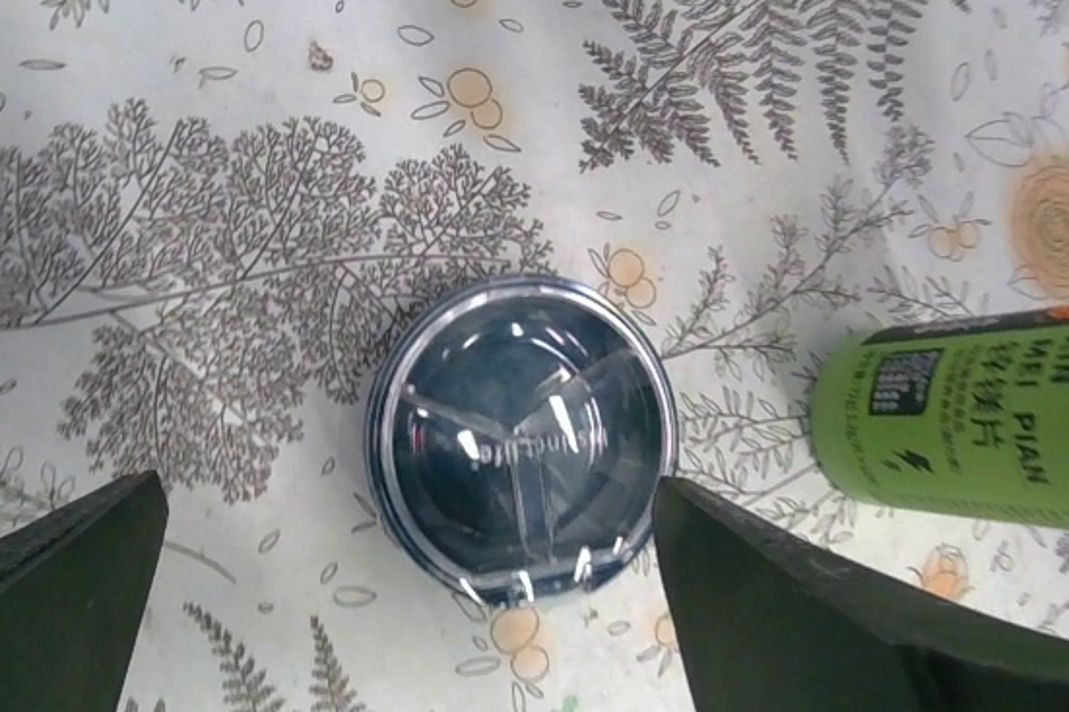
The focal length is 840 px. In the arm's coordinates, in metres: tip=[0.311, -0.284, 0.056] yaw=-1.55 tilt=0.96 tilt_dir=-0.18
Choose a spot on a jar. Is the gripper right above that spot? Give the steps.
Jar: pixel (520, 443)
Where the gripper would land: (352, 483)
Error right in the picture ≈ 0.037 m
Error up in the picture ≈ 0.009 m
Picture right, in the arm's axes = (cos(yaw), sin(yaw)) = (cos(-1.55), sin(-1.55)) = (0.021, -1.000)
Picture up, in the arm's axes = (-sin(yaw), cos(yaw)) = (1.000, 0.021)
Move = error right * picture right + error up * picture up = 0.037 * (0.021, -1.000) + 0.009 * (1.000, 0.021) = (0.010, -0.037) m
Target = tip + move = (0.311, -0.284) + (0.010, -0.037) = (0.321, -0.321) m
Length of the move = sqrt(0.010^2 + (-0.037)^2) = 0.038 m
Lined up (within 0.02 m)? 0.038 >= 0.02, so no
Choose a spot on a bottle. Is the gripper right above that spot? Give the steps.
Bottle: pixel (1046, 412)
Where the gripper would land: (352, 483)
Error right in the picture ≈ 0.126 m
Error up in the picture ≈ 0.015 m
Picture right, in the arm's axes = (cos(yaw), sin(yaw)) = (cos(-1.55), sin(-1.55)) = (0.021, -1.000)
Picture up, in the arm's axes = (-sin(yaw), cos(yaw)) = (1.000, 0.021)
Move = error right * picture right + error up * picture up = 0.126 * (0.021, -1.000) + 0.015 * (1.000, 0.021) = (0.018, -0.126) m
Target = tip + move = (0.311, -0.284) + (0.018, -0.126) = (0.329, -0.410) m
Length of the move = sqrt(0.018^2 + (-0.126)^2) = 0.127 m
Lined up (within 0.02 m)? 0.127 >= 0.02, so no
